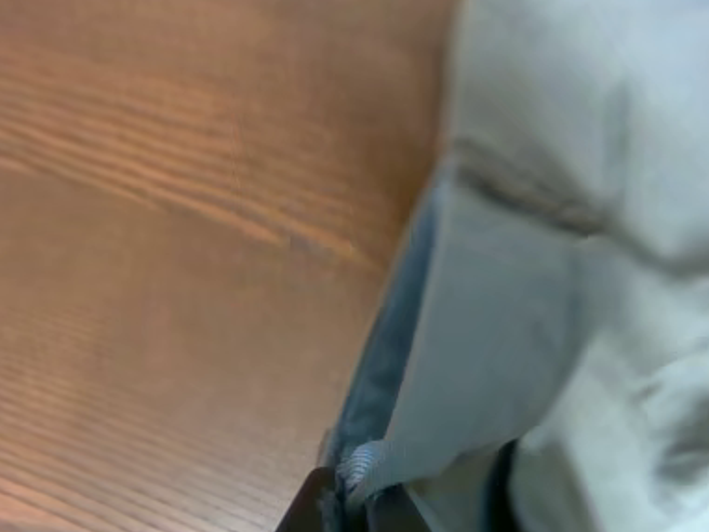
is the camera less than 0.6 m away from the spot at pixel 274,226
A. Yes
B. No
-> A
Depth estimate for the spot at pixel 138,218, please.
A. 0.163 m
B. 0.035 m
C. 0.354 m
D. 0.075 m
-> C
Work out how far the spot at pixel 82,121 is from the spot at pixel 466,257.
A. 0.085 m
B. 0.121 m
C. 0.245 m
D. 0.172 m
-> C
